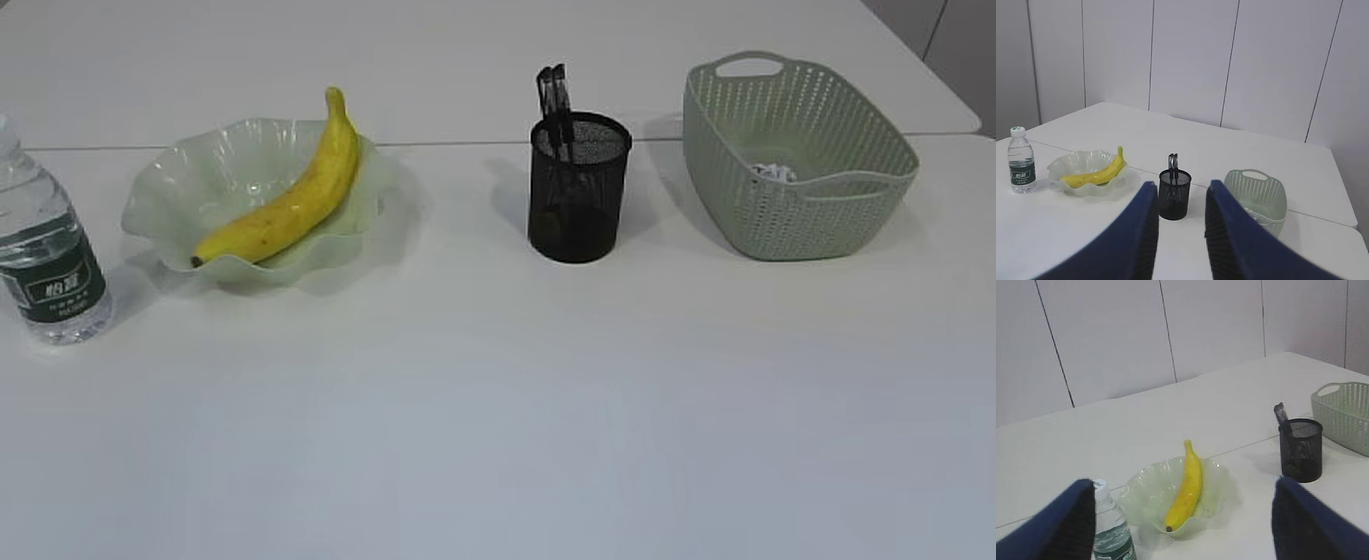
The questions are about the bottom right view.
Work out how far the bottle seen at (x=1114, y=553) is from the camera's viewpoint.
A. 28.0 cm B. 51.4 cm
B

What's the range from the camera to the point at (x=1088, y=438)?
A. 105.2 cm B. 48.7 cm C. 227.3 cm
A

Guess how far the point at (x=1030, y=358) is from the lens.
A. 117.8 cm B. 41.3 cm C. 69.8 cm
A

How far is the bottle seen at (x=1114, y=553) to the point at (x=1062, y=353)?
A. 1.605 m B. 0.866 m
B

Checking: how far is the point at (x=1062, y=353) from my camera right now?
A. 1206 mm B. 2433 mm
A

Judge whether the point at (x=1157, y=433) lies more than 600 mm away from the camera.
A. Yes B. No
A

